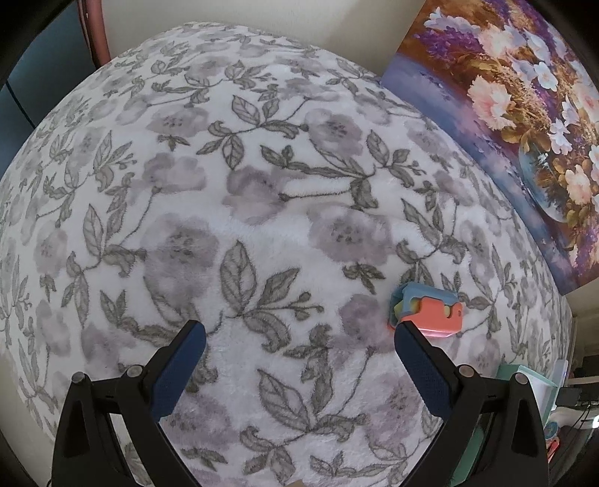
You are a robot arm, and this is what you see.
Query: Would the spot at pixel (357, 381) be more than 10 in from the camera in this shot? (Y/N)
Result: N
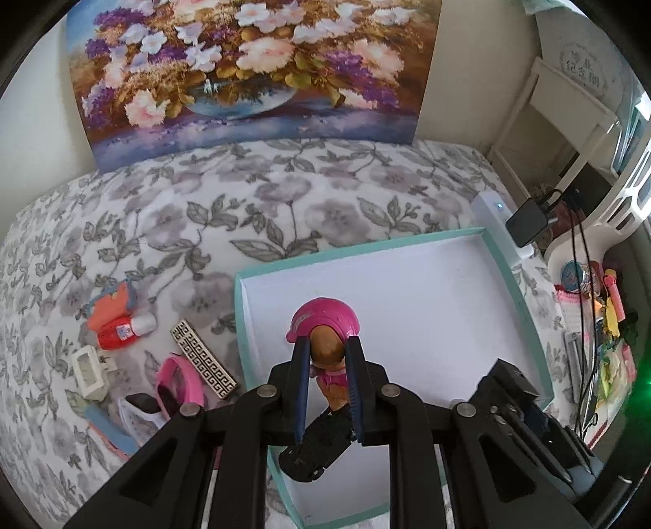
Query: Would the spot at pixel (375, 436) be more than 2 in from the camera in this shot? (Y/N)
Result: Y
